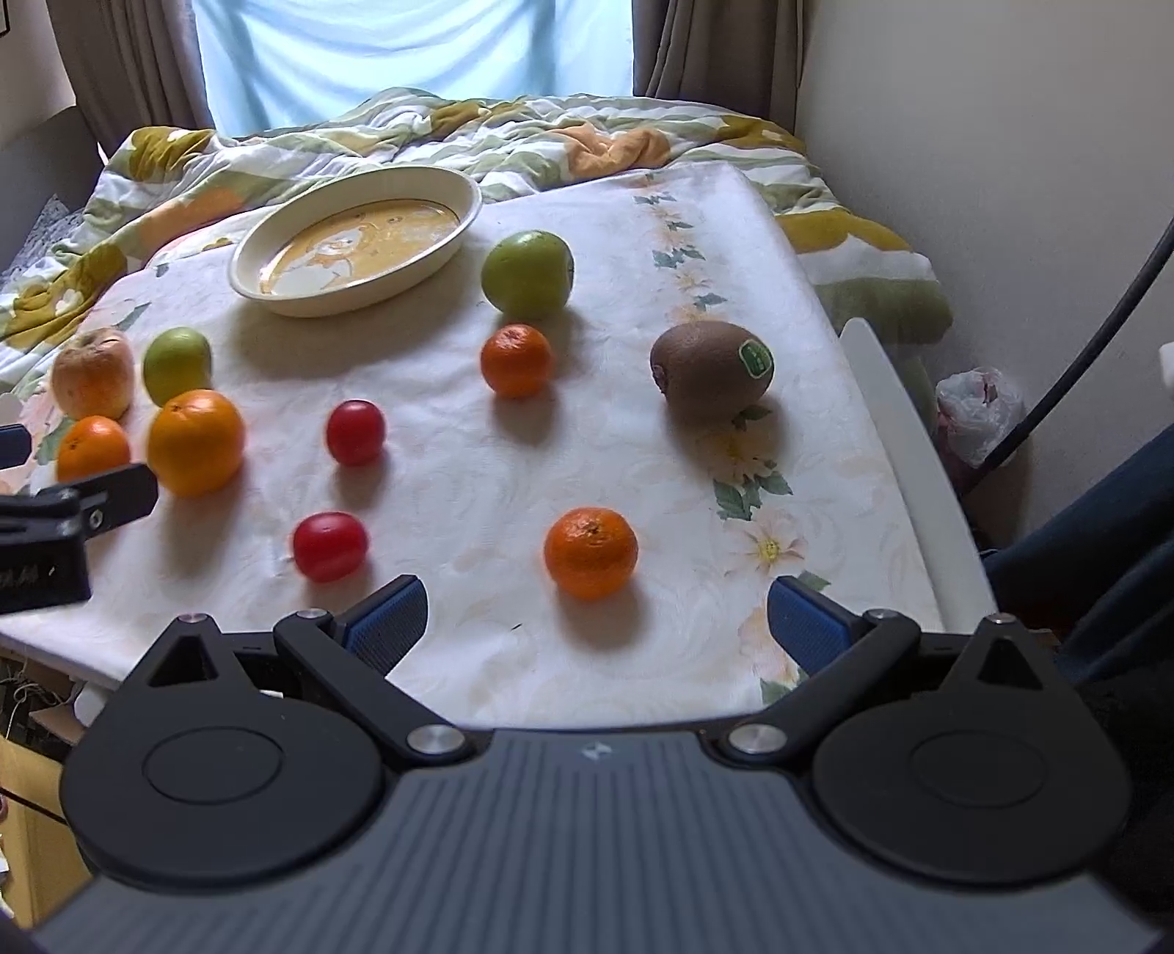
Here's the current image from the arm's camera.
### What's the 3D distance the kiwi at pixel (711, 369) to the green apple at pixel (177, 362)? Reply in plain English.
The segment joining the kiwi at pixel (711, 369) and the green apple at pixel (177, 362) has a length of 29.6 cm.

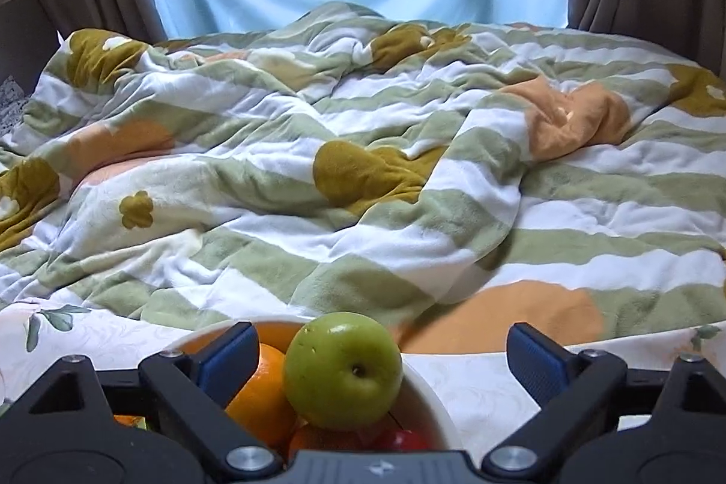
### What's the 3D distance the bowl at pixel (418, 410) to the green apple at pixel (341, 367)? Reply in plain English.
The segment joining the bowl at pixel (418, 410) and the green apple at pixel (341, 367) has a length of 4.8 cm.

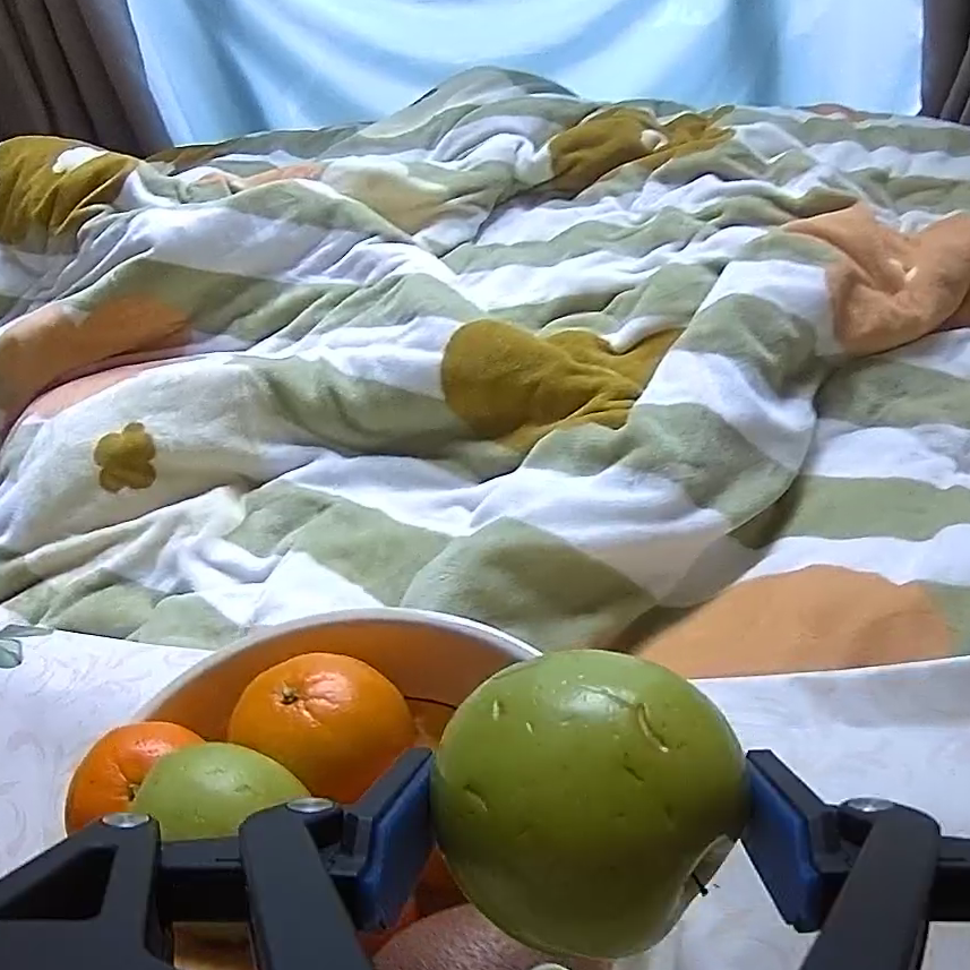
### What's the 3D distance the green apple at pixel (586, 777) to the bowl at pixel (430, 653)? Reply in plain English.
The segment joining the green apple at pixel (586, 777) and the bowl at pixel (430, 653) has a length of 16.2 cm.

